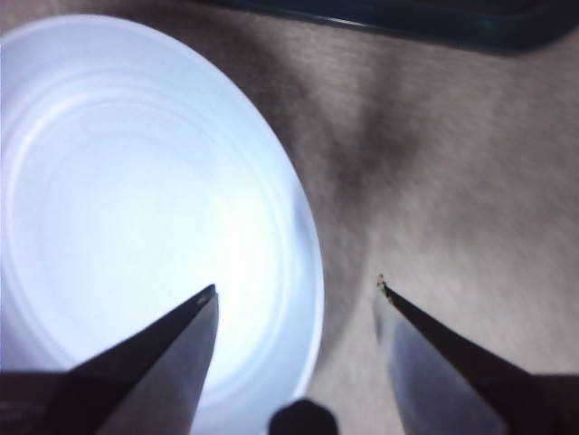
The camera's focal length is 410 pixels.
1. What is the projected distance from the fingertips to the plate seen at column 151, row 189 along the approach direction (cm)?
6.3 cm.
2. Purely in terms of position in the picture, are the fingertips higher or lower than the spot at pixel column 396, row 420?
Higher.
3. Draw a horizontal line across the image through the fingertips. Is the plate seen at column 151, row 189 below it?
No.
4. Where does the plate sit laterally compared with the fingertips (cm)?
Left: 6.6 cm.
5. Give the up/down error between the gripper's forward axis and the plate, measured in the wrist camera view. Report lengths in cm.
Up: 1.6 cm.
